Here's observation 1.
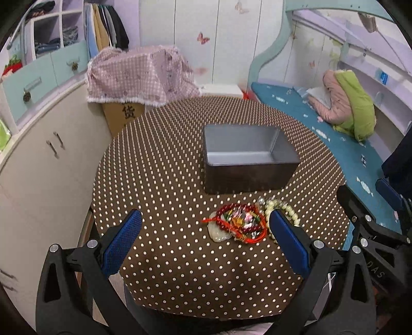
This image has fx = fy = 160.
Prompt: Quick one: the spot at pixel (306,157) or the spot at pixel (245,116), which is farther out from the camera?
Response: spot at pixel (245,116)

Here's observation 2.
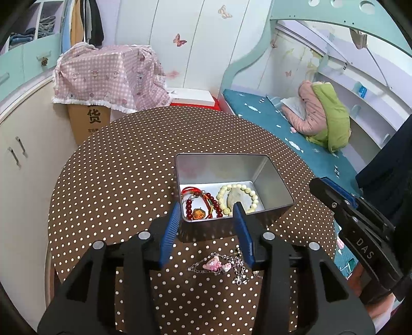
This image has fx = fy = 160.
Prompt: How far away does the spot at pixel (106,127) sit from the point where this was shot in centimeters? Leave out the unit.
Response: 31.2

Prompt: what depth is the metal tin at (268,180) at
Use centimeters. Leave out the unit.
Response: 23.4

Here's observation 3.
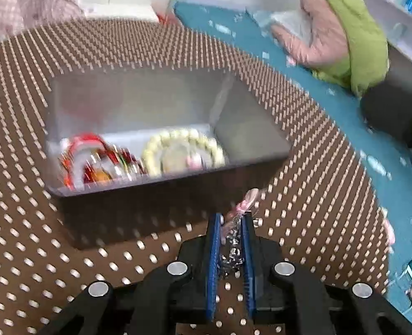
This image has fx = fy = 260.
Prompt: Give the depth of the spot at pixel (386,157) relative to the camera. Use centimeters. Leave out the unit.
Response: 90.2

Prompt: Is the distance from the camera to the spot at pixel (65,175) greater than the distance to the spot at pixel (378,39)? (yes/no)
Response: No.

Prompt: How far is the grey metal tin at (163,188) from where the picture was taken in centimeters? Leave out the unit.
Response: 12.3

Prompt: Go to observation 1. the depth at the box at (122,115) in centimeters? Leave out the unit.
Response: 98.0

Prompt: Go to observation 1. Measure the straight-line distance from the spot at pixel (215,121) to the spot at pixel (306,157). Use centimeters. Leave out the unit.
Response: 23.9

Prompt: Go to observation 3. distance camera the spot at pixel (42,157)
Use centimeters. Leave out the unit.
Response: 17.3

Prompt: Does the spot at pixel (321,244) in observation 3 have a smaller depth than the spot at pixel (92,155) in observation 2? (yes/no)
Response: Yes.

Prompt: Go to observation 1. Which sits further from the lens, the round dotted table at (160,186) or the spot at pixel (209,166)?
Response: round dotted table at (160,186)

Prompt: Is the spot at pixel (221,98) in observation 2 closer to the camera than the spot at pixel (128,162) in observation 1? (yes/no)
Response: No.

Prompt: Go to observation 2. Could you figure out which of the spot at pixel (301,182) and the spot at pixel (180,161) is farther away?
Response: spot at pixel (301,182)

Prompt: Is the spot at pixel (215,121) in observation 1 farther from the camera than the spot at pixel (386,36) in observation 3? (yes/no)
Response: No.

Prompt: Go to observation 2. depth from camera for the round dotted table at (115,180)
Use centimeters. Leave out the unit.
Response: 22.5

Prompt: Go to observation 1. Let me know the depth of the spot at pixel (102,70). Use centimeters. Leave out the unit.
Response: 70.4

